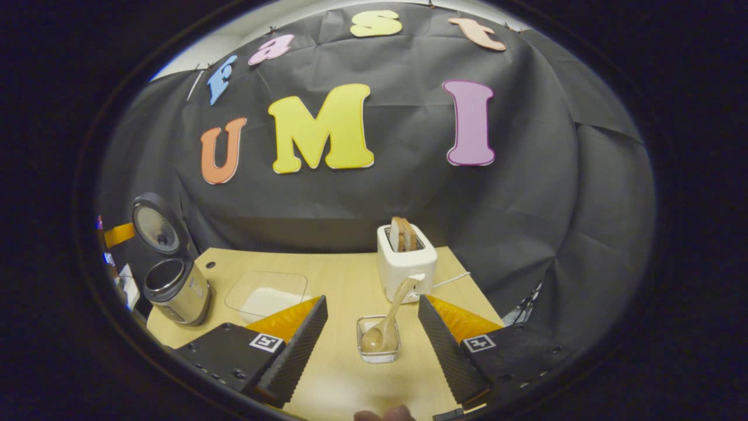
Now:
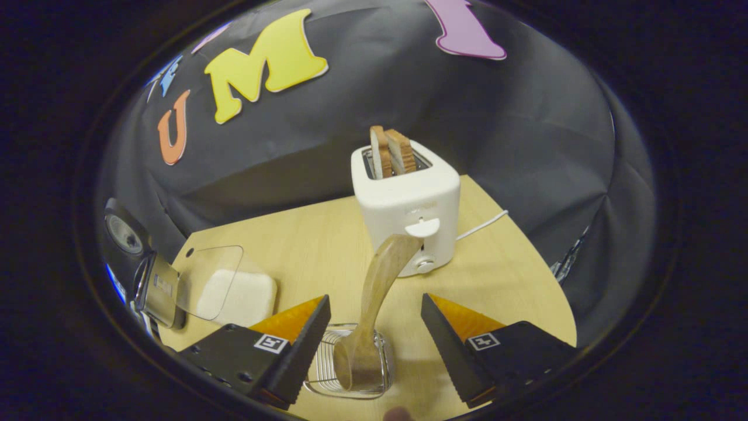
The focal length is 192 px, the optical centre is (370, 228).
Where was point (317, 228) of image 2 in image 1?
[340, 271]
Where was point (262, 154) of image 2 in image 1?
[309, 210]
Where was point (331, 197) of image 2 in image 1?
[349, 251]
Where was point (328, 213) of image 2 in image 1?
[348, 262]
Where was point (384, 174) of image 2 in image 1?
[399, 249]
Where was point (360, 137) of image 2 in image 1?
[384, 218]
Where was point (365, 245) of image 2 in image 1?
[375, 287]
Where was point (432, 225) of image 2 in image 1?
[421, 276]
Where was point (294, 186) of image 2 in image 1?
[325, 238]
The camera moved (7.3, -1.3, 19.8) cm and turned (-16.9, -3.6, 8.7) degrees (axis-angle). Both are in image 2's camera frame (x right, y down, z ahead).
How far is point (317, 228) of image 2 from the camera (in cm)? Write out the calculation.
Same point in image 1: (340, 271)
Lens distortion: too large to triangulate
Depth ≈ 41.5 cm
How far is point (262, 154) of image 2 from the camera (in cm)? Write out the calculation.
Same point in image 1: (309, 210)
Lens distortion: too large to triangulate
Depth ≈ 36.8 cm
